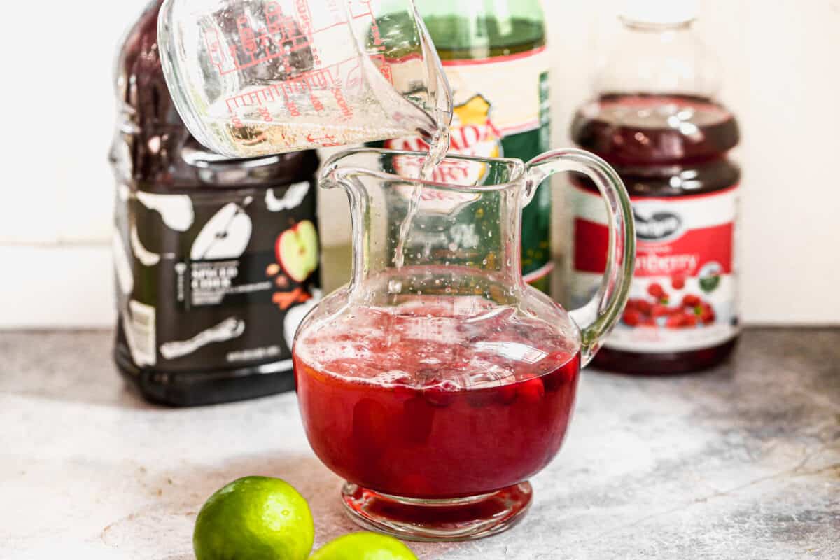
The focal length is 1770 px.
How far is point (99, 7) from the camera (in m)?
1.22
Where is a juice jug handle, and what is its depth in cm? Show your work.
Position in the image: (617, 248)
Edges: (579, 150), (612, 329)
Apparent size = √((612 - 579)² + (329 - 150)²) = 182 px
True size ≈ 9.8 cm
Distance from the camera = focal length × true size / apparent size = 1770 × 9.8 / 182 = 95.3 cm
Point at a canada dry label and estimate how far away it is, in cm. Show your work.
Position in the image: (502, 134)
Edges: (484, 59), (539, 287)
Apparent size = √((539 - 484)² + (287 - 59)²) = 235 px
True size ≈ 14.8 cm
Distance from the camera = focal length × true size / apparent size = 1770 × 14.8 / 235 = 111.5 cm
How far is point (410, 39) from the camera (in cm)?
90.9
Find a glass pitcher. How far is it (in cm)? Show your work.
Position in the image: (449, 344)
Edges: (408, 538), (488, 159)
Apparent size = √((488 - 408)² + (538 - 159)²) = 387 px
True size ≈ 20.4 cm
Distance from the camera = focal length × true size / apparent size = 1770 × 20.4 / 387 = 93.3 cm
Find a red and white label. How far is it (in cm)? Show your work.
Position in the image: (665, 269)
Edges: (572, 192), (738, 330)
Apparent size = √((738 - 572)² + (330 - 192)²) = 216 px
True size ≈ 14.0 cm
Distance from the camera = focal length × true size / apparent size = 1770 × 14.0 / 216 = 114.7 cm
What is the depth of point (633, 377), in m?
1.18
